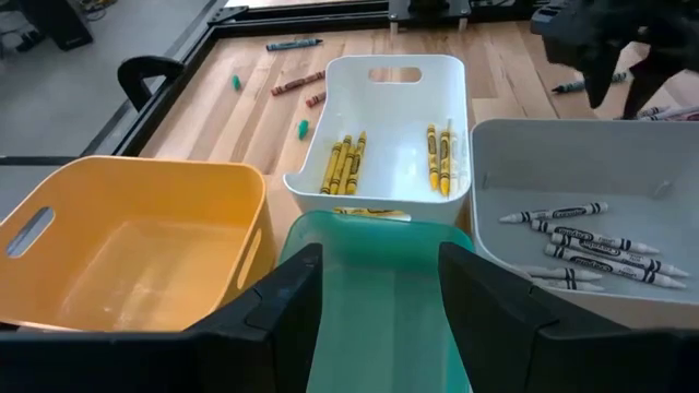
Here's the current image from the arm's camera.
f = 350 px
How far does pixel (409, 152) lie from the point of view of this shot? Along the camera's viewing axis, pixel (409, 152) is 385 millimeters out.
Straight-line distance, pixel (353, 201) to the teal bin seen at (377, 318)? Between pixel (353, 201) and the teal bin seen at (377, 318), the distance is 96 millimeters.
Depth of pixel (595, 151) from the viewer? The range from the camera to pixel (595, 151) is 291 millimeters.
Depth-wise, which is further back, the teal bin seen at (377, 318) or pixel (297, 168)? Seen from the camera, of the teal bin seen at (377, 318) and pixel (297, 168) the further one is pixel (297, 168).
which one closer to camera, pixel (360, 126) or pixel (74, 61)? Of pixel (360, 126) and pixel (74, 61), the shallower in depth is pixel (360, 126).
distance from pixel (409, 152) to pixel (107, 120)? A straight line from pixel (409, 152) to pixel (107, 120) would be 2293 millimeters long.
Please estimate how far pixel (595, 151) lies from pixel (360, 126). The 3D distance between pixel (595, 151) and pixel (360, 126) comes to 232 millimeters.
